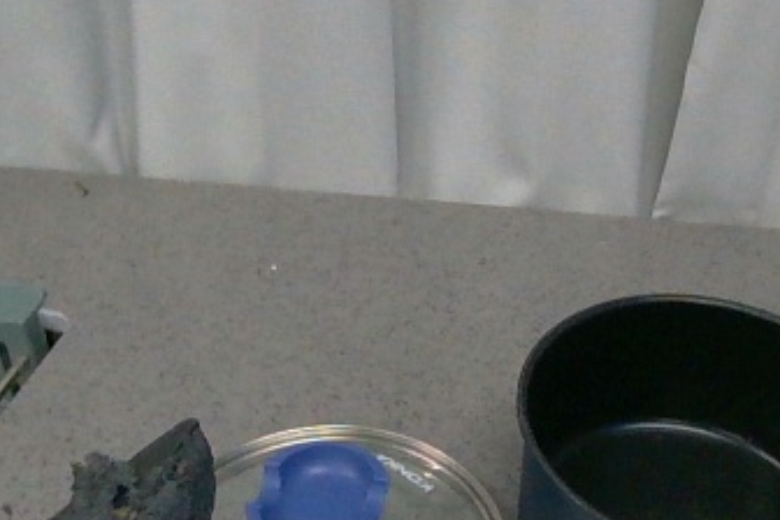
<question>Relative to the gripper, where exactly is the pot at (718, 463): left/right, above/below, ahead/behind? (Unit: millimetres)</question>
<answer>101 mm to the right, 257 mm down, 297 mm forward</answer>
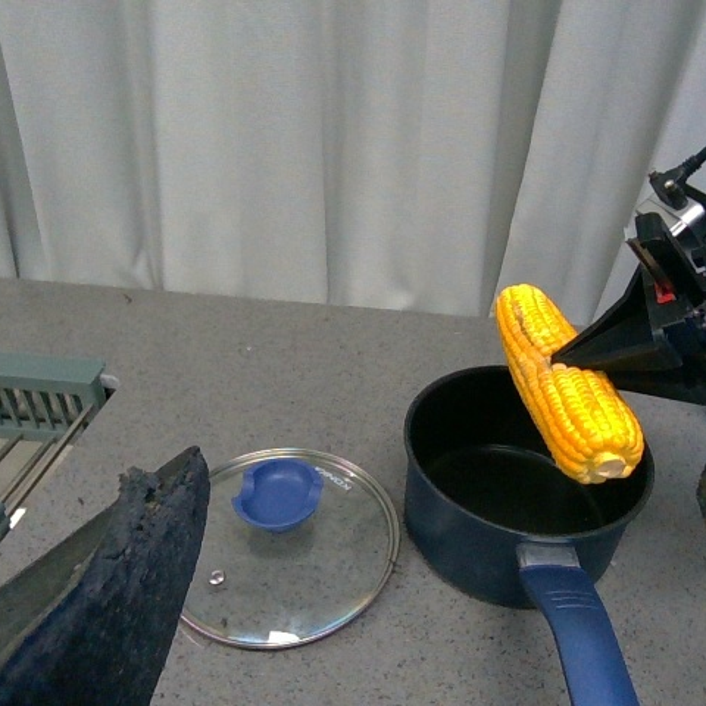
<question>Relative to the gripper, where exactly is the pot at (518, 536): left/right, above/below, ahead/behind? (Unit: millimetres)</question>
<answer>61 mm to the right, 187 mm down, 162 mm forward</answer>
